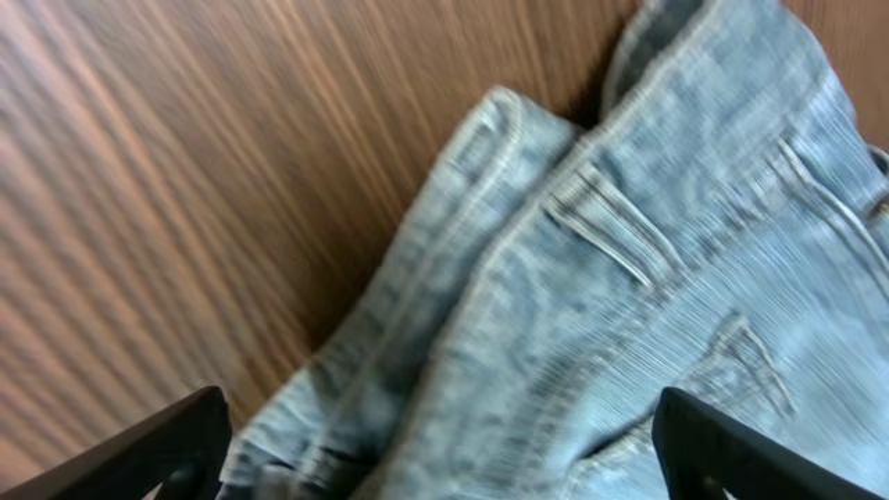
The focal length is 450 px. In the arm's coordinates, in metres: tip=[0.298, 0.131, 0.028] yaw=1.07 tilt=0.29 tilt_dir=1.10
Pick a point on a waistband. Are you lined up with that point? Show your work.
Waistband: at (720, 77)
Going straight down, the gripper lands at: (407, 323)
Offset right in the image ~ 0.082 m
Offset up in the image ~ 0.063 m
Image right, in the arm's axes = (cos(yaw), sin(yaw)) = (cos(1.07), sin(1.07)) = (0.480, 0.877)
Image up, in the arm's axes = (-sin(yaw), cos(yaw)) = (-0.877, 0.480)
Move = offset right * image right + offset up * image up = 0.082 * (0.480, 0.877) + 0.063 * (-0.877, 0.480) = (-0.016, 0.102) m
Target = tip + move = (0.298, 0.131) + (-0.016, 0.102) = (0.282, 0.233) m
Distance to move = sqrt((-0.016)**2 + 0.102**2) = 0.103 m
Lined up (within 0.02 m)? 0.103 >= 0.02, so no
